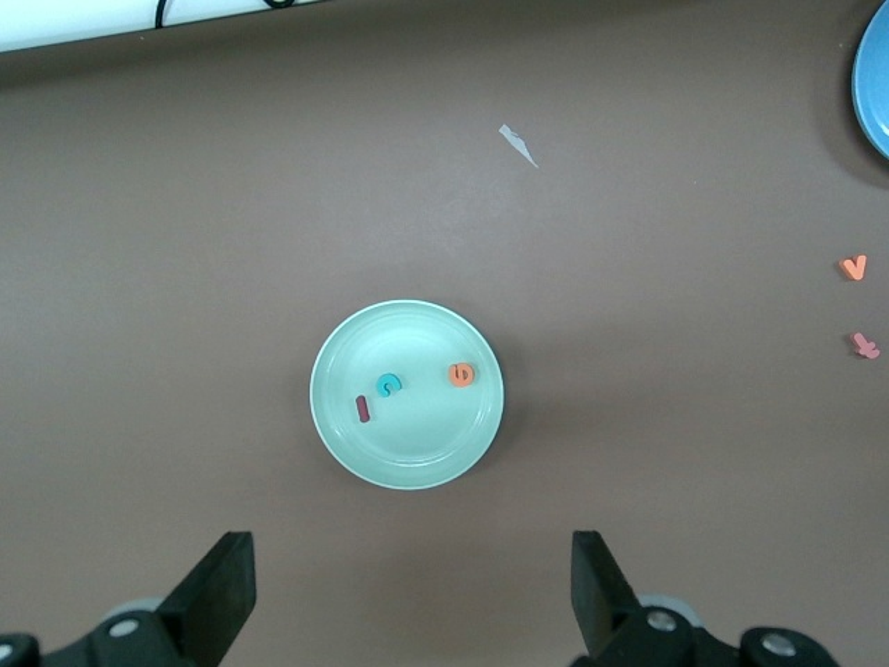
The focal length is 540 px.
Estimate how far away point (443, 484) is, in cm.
58.7
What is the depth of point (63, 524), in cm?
60.7
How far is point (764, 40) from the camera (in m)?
0.521
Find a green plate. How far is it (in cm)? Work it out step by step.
Position in the image: (417, 452)
Opposite edges: (310, 395), (504, 395)
Size in pixels = 504 - 310 = 194 px
True size ≈ 20.1 cm
Depth = focal length * true size / size in pixels = 540 * 20.1 / 194 = 55.9 cm
